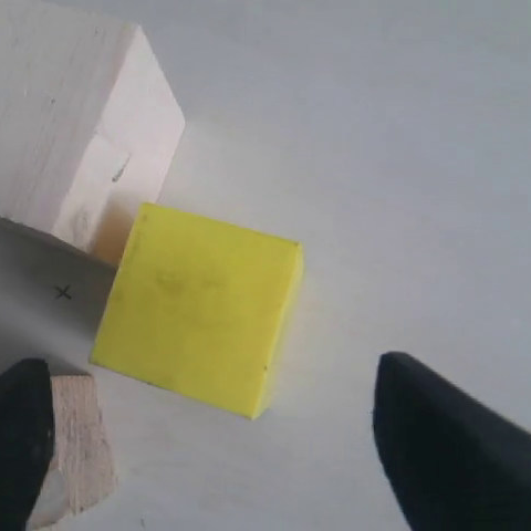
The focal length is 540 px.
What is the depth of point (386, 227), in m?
0.23
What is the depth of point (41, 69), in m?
0.19
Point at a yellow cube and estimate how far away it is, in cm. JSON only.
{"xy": [202, 292], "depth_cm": 18.2}
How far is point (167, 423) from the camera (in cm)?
23.4
